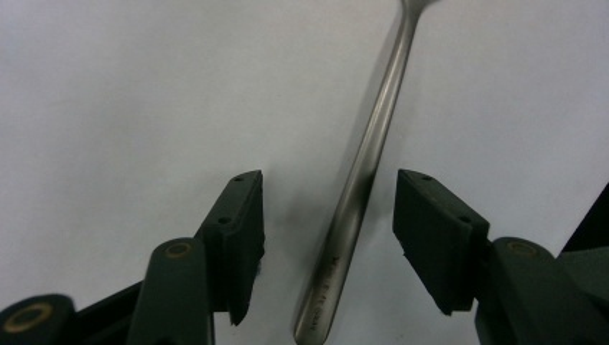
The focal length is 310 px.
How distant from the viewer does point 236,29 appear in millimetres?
110

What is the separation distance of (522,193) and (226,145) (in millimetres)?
113

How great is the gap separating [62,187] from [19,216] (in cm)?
1.9

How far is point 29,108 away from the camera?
0.359ft

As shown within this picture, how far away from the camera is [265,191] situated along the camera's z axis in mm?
115

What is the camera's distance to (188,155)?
0.370 feet

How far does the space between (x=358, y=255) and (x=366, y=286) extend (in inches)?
0.51

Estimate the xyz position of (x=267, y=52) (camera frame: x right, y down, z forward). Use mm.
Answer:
(-13, -43, 111)

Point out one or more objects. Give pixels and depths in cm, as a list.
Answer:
- fork handle (359,187): 11.5 cm

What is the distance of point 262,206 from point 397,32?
0.260 feet

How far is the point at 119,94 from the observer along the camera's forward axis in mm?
110

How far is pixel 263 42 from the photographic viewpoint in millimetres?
110

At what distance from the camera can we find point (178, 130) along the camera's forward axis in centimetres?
11.2

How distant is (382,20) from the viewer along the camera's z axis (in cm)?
11.1

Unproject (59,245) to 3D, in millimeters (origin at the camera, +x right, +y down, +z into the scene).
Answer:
(-90, 26, 113)
